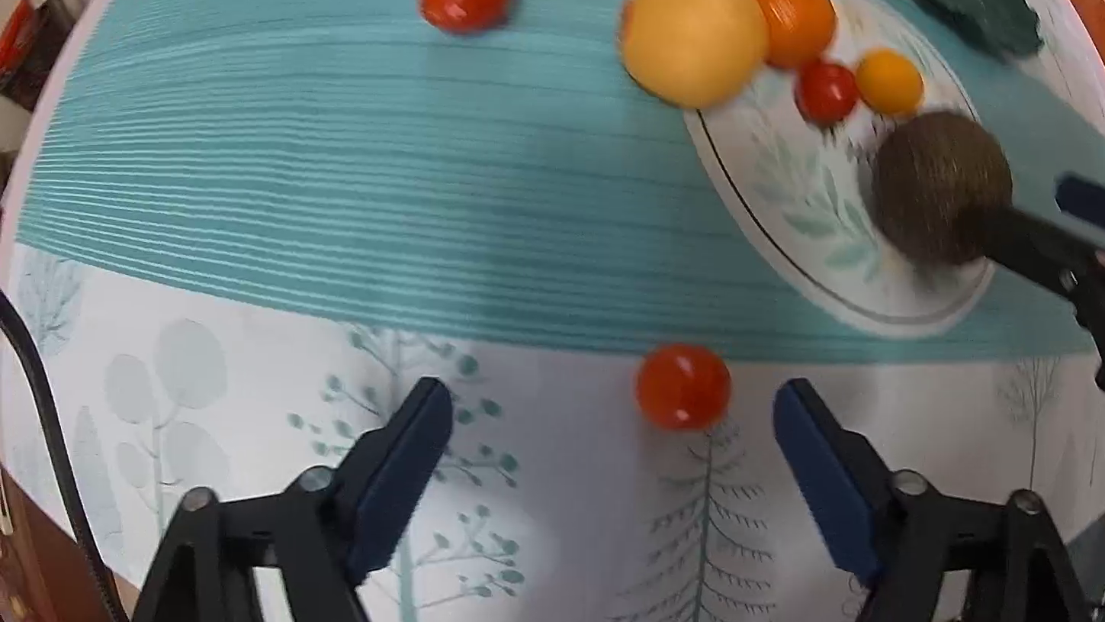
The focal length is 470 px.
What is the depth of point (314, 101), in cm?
15.1
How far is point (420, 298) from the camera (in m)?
0.141
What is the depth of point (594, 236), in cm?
15.5
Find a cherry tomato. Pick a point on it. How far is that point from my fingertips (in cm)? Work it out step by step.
Where the fingertips would meet: pixel (606, 382), depth: about 13.1 cm
Cherry tomato: pixel (684, 385), depth: about 12.6 cm
Ahead = object depth - fingertip depth = 12.6 - 13.1 = -0.5 cm
Right of the fingertips: about 2.2 cm
Down from the fingertips: about 0.0 cm
Distance = sqrt(ahead^2 + right^2 + down^2) = sqrt((-0.5)^2 + 2.2^2 + 0.0^2) = 2.3 cm
